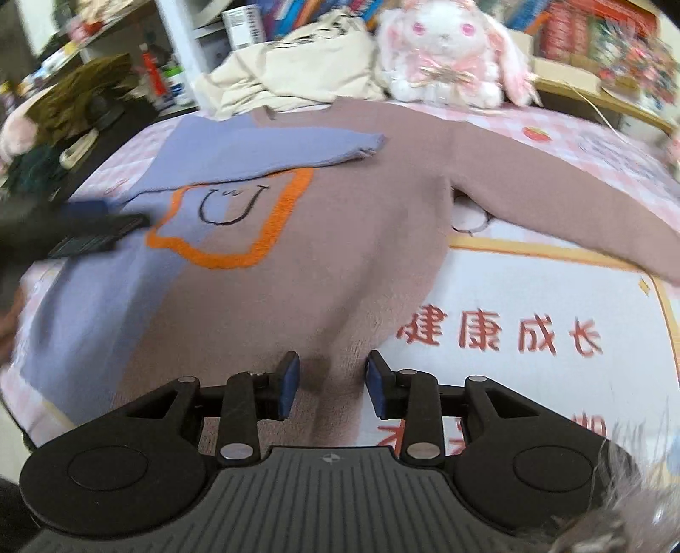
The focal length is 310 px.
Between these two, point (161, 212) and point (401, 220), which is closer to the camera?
point (401, 220)

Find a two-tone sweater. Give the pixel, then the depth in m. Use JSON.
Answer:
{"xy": [349, 221], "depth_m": 0.231}

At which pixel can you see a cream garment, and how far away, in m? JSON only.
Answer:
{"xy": [297, 72], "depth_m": 0.415}

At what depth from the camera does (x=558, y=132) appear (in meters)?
0.299

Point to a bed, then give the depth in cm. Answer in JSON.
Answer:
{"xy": [573, 141], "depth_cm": 28.4}

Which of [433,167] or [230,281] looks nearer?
[230,281]

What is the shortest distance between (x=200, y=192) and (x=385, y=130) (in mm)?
205

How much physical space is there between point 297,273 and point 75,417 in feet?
0.636

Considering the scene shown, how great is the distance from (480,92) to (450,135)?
12.1 centimetres

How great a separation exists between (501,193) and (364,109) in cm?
20.7

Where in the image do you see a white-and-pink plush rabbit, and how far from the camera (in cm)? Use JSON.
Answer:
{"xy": [446, 51], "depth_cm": 29.6}

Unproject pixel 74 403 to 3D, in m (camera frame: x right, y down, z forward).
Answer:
(-0.186, 0.088, 0.164)

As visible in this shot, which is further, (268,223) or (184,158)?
(184,158)

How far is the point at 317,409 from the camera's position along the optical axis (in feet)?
0.450

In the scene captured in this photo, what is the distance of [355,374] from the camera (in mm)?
149

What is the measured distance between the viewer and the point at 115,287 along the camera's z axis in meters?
0.236

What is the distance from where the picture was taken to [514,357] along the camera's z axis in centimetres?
15.4

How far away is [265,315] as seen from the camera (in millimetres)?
193

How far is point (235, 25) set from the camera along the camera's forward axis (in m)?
0.396

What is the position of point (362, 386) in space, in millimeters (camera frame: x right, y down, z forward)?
(16, 49, 145)

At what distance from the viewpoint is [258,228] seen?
24.4cm
